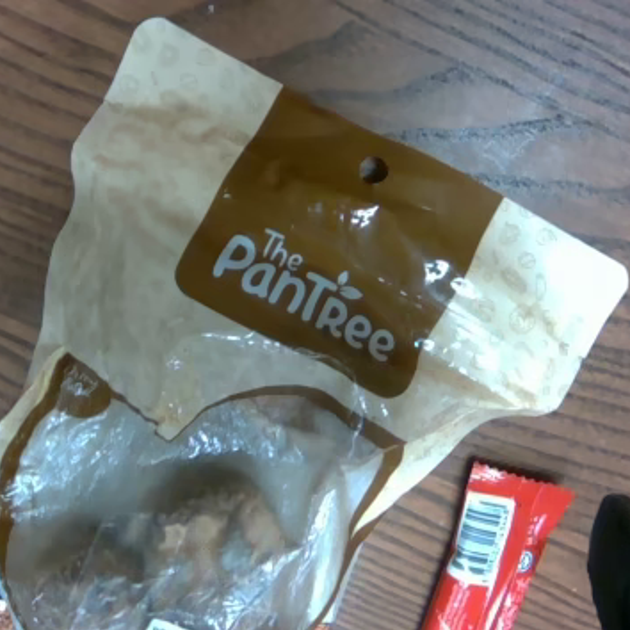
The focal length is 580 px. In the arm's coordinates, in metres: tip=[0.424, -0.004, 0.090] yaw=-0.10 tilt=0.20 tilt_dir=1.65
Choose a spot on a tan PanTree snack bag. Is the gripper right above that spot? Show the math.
Tan PanTree snack bag: pixel (317, 308)
Where the gripper would land: (286, 382)
Gap right in the image ≈ 0.009 m
Gap up in the image ≈ 0.021 m
Image right, in the arm's axes = (cos(yaw), sin(yaw)) = (cos(-0.10), sin(-0.10)) = (0.995, -0.100)
Image up, in the arm's axes = (-sin(yaw), cos(yaw)) = (0.100, 0.995)
Move = gap right × image right + gap up × image up = 0.009 × (0.995, -0.100) + 0.021 × (0.100, 0.995) = (0.011, 0.020) m
New position = tip + move = (0.424, -0.004) + (0.011, 0.020) = (0.435, 0.016) m
Distance to move = √(0.011² + 0.020²) = 0.023 m
Lined up (within 0.02 m)? 0.023 ≥ 0.02, so no
